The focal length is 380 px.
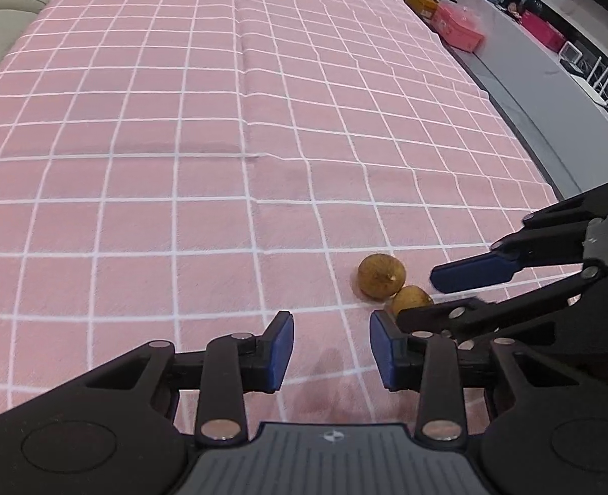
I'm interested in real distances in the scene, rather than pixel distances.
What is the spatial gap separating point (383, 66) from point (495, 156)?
172 millimetres

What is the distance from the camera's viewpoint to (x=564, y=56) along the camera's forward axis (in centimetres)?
137.6

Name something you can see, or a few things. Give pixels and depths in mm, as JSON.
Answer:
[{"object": "pink box", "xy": [459, 26], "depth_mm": 1584}, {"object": "low TV cabinet", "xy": [558, 84], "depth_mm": 1276}]

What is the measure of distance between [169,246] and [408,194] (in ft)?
0.607

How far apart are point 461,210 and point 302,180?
140mm

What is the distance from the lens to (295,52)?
14.46 inches

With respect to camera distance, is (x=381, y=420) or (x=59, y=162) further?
(x=59, y=162)

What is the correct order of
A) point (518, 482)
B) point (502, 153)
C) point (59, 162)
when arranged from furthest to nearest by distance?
point (502, 153)
point (59, 162)
point (518, 482)

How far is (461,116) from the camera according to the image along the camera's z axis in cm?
39.6

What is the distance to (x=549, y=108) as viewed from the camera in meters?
1.350

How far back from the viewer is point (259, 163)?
26.3 cm

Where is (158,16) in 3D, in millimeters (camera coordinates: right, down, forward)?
(-172, -258, 349)

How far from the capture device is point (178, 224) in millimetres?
219

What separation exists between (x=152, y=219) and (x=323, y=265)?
10.9 cm

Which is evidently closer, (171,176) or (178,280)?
(178,280)

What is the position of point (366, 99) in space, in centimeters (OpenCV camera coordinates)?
(6.1, -14.8, 35.3)

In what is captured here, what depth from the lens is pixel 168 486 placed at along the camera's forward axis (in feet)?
0.155

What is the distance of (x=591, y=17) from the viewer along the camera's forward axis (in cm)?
118.5
